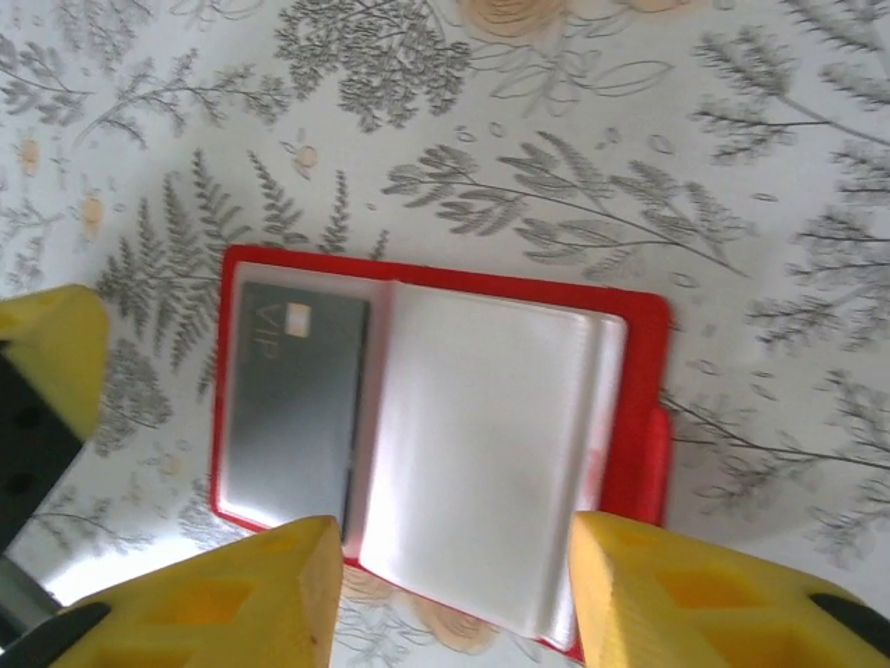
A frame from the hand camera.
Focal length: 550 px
Distance from the end of the fingers to the grey card seen at 295,401, please. I need it in mm. Reply in plain English. Close to 113 millimetres.
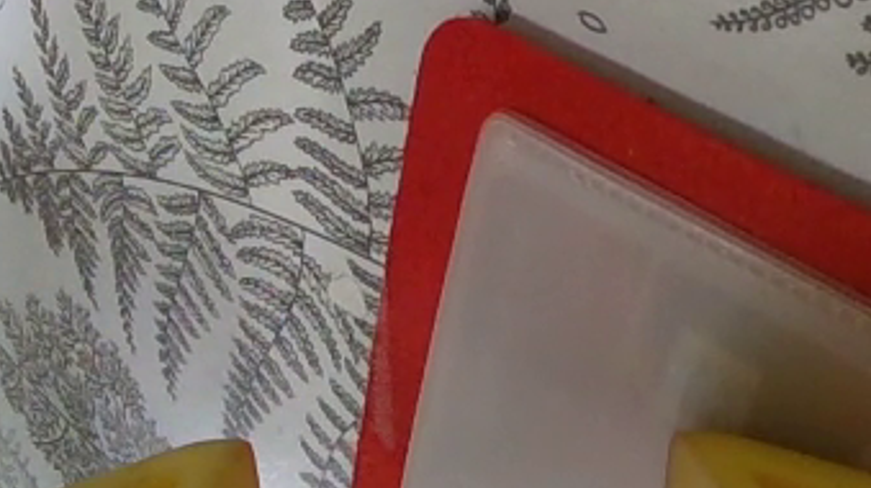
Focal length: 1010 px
Distance from the end of the fingers to the holder seen at 571,335, please. I need it in mm. Reply in plain English. Close to 20 millimetres.
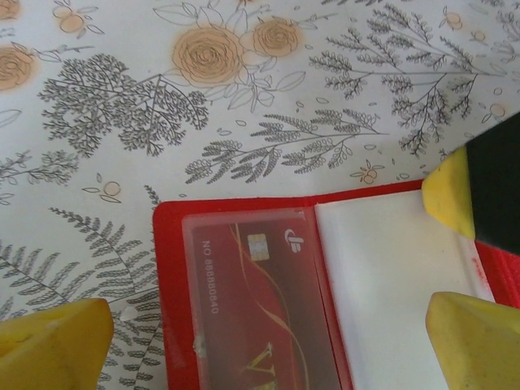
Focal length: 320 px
Distance from the end of the fingers to the card holder seen at 171,268, please. I need it in mm. Reply in plain English. Close to 43 millimetres.
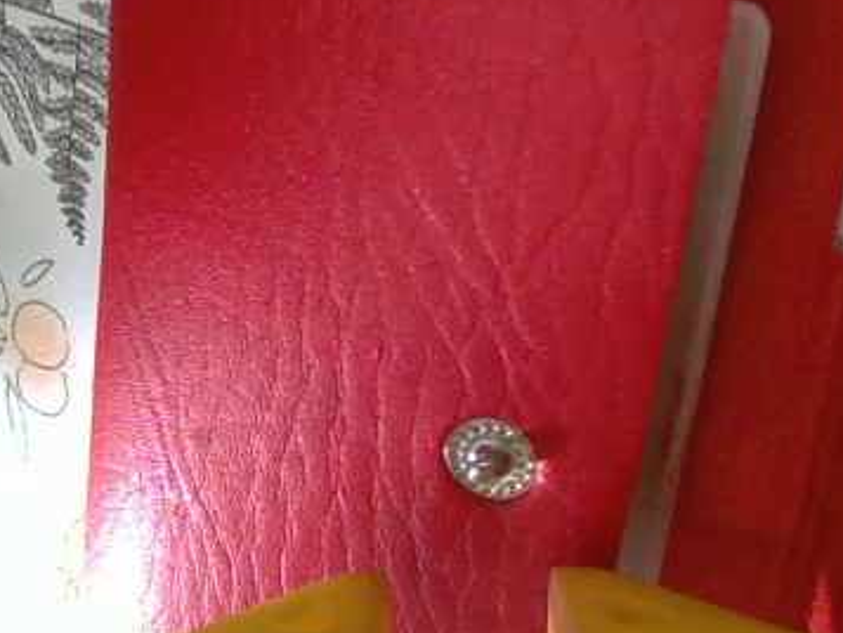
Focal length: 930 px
Distance from the end of the fingers to the card holder seen at 383,242, please. I need it in mm. Reply in plain English. Close to 39 millimetres.
